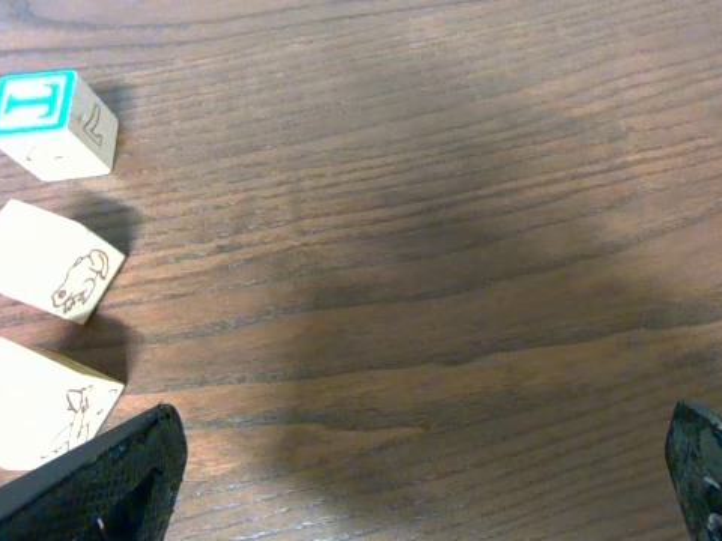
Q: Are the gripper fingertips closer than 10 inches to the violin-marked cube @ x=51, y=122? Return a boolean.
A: True
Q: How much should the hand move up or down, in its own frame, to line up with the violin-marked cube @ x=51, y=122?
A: Up 1.8 inches
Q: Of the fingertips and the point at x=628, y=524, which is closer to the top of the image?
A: The fingertips
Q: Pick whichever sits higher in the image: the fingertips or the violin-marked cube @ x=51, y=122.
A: The violin-marked cube @ x=51, y=122
